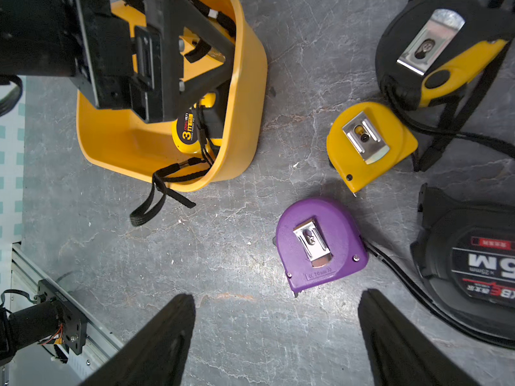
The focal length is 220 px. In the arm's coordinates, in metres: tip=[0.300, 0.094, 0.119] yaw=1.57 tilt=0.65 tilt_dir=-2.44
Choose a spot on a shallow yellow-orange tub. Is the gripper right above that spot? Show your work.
Shallow yellow-orange tub: pixel (131, 148)
Going straight down, the gripper lands at: (324, 257)
Gap right in the image ≈ -0.292 m
Gap up in the image ≈ 0.105 m
Image right, in the arm's axes = (cos(yaw), sin(yaw)) = (cos(1.57), sin(1.57)) = (0.001, 1.000)
Image up, in the arm's axes = (-sin(yaw), cos(yaw)) = (-1.000, 0.001)
Move = gap right · image right + gap up · image up = -0.292 · (0.001, 1.000) + 0.105 · (-1.000, 0.001) = (-0.105, -0.292) m
New position = tip + move = (0.300, 0.094) + (-0.105, -0.292) = (0.195, -0.198) m
Length of the move = √((-0.105)² + (-0.292)²) = 0.310 m
Lined up (within 0.02 m)? 0.310 ≥ 0.02, so no
